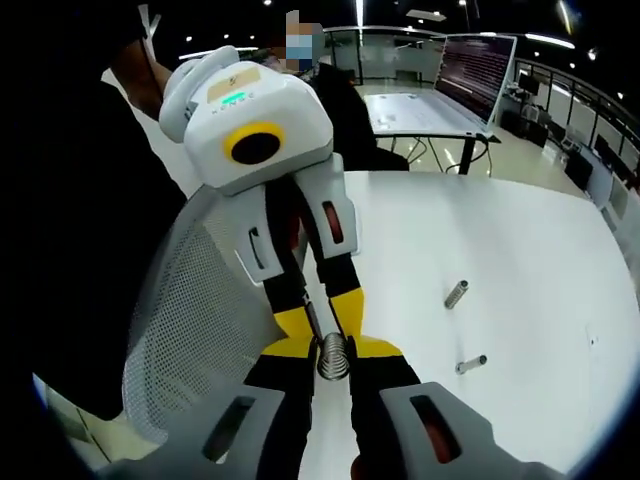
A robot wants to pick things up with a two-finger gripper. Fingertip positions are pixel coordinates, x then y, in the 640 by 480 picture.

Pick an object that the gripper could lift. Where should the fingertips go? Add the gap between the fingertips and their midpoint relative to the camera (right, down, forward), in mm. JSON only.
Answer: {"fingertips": [[437, 291], [472, 300]], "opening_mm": 54, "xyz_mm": [166, 67, 235]}

